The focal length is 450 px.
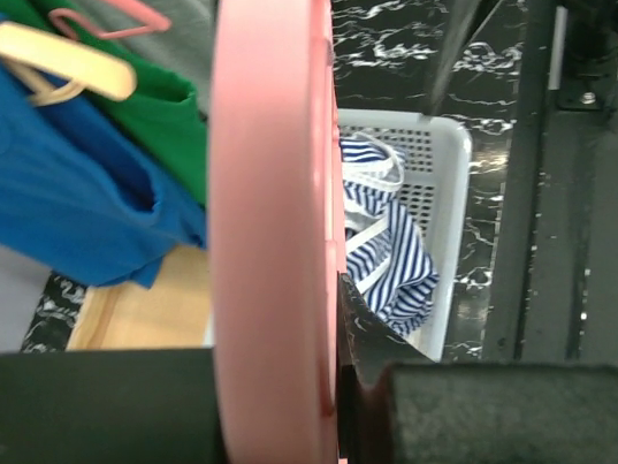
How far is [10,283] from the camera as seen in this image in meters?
0.730

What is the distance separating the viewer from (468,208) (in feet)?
1.894

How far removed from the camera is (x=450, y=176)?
52.5 cm

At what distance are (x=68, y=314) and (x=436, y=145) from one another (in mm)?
631

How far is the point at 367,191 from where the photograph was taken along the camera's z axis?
49.9 centimetres

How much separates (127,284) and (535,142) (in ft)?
2.078

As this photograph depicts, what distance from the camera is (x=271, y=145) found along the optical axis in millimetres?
47

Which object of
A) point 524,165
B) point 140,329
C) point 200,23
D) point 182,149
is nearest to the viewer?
point 182,149

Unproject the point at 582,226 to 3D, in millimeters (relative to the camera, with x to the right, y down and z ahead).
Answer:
(329, -7, 520)

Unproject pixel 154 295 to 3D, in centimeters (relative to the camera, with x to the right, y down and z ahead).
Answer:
(-23.3, 9.6, 69.2)

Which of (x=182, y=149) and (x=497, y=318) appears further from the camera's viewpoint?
(x=497, y=318)

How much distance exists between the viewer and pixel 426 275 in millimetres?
469

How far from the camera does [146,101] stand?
1.280 feet

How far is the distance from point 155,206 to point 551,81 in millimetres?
533

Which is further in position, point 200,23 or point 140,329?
point 140,329

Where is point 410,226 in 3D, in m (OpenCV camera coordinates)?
(0.117, -0.007, 0.514)

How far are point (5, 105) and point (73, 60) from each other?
0.180ft

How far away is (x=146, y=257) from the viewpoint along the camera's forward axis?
64.9cm

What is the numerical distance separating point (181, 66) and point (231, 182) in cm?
58.1

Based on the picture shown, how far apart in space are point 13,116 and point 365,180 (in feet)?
1.054

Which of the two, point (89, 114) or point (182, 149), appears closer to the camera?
point (89, 114)

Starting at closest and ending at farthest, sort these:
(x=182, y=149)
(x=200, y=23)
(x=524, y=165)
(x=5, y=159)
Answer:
1. (x=5, y=159)
2. (x=182, y=149)
3. (x=200, y=23)
4. (x=524, y=165)

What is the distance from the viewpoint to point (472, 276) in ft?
1.808
